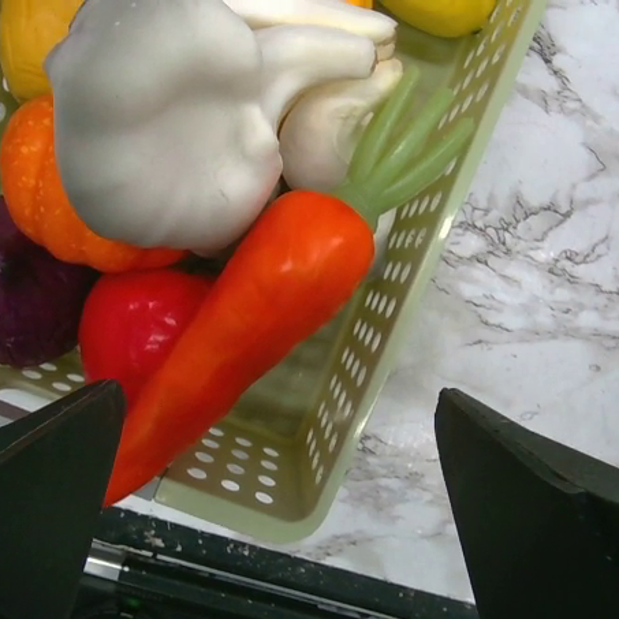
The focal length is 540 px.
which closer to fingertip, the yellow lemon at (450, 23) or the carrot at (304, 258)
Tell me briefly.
The carrot is nearest.
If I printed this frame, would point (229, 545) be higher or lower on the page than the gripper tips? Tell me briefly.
In the frame, point (229, 545) appears lower than the gripper tips.
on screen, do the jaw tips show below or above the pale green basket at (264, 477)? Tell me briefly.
The jaw tips appear above the pale green basket at (264, 477) in the 2D image.
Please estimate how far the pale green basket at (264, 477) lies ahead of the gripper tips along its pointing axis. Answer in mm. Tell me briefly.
It's 23 mm.
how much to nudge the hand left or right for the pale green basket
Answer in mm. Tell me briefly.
About 8 mm to the left.
